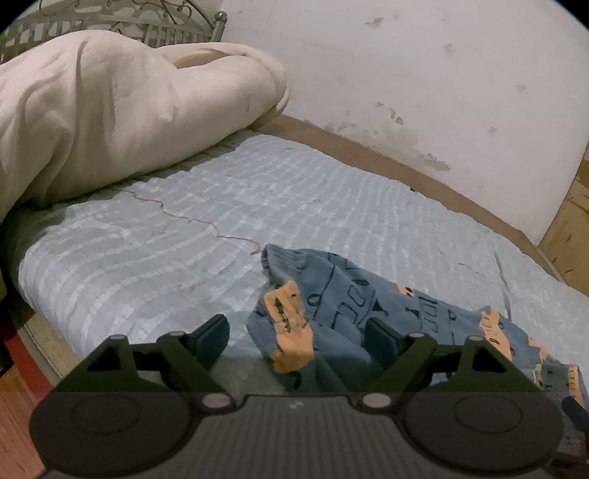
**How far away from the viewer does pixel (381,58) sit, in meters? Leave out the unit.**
1.07

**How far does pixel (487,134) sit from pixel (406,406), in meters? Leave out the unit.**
1.50

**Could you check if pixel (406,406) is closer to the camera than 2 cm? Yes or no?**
no

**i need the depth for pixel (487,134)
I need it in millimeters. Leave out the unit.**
1034

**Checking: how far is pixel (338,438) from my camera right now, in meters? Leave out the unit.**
0.05

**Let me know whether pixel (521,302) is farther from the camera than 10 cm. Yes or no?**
yes

